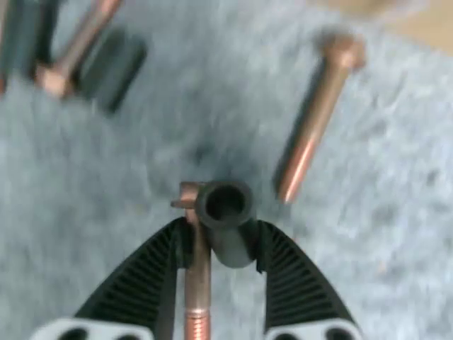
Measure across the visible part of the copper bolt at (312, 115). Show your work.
Actual size: about 6.0 cm
Edge pixels: (286, 167), (353, 37)
Size in pixels = sqrt((353 - 286)^2 + (167 - 37)^2) = 146 px
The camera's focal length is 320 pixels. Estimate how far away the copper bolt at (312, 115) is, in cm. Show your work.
Depth = focal length * actual size / size in pixels = 320 * 6.0 / 146 = 13.2 cm
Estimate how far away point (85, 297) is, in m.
0.140
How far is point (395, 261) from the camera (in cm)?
13.7
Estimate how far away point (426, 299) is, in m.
0.136
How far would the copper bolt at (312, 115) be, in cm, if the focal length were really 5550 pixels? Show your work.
Depth = focal length * actual size / size in pixels = 5550 * 6.0 / 146 = 228.1 cm
